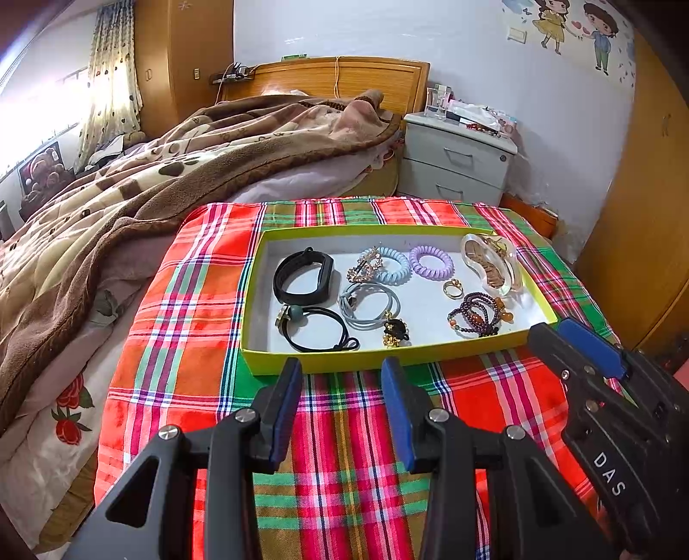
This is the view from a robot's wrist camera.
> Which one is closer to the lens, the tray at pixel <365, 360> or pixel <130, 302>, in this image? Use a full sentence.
Between the tray at pixel <365, 360> and pixel <130, 302>, the lens is nearest to the tray at pixel <365, 360>.
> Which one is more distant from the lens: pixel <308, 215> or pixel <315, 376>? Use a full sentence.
Between pixel <308, 215> and pixel <315, 376>, the greater distance from the camera belongs to pixel <308, 215>.
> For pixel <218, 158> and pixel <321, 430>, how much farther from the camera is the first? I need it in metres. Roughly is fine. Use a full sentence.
The depth of pixel <218, 158> exceeds that of pixel <321, 430> by 0.29 meters.
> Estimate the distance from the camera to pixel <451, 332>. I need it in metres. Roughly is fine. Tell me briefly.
Pixel <451, 332> lies at roughly 0.22 meters from the camera.
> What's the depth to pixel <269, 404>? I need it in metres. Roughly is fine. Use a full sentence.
From where the picture was taken, pixel <269, 404> is about 0.08 meters away.
